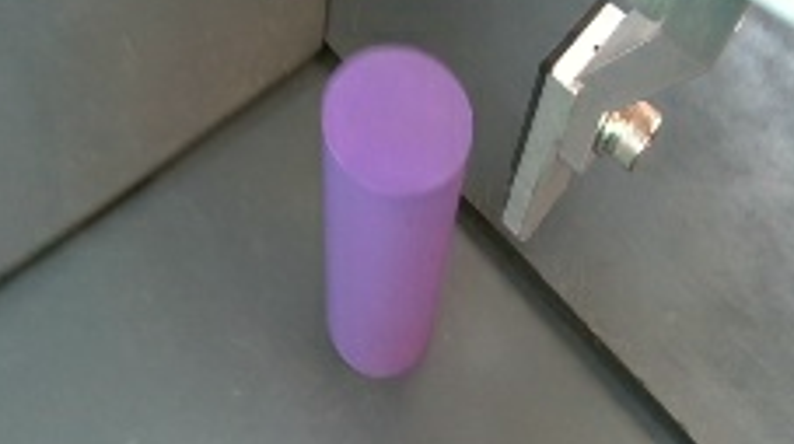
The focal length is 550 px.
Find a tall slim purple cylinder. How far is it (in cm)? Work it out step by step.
Position in the image: (397, 127)
Opposite edges: (327, 211), (452, 211)
Apparent size = 452 − 327 = 125 px
Physical size ≈ 4.2 cm
Depth = focal length × physical size ÷ apparent size = 550 × 4.2 ÷ 125 = 18.5 cm
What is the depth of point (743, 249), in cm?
21.7
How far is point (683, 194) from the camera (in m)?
0.229
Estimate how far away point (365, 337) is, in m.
0.219
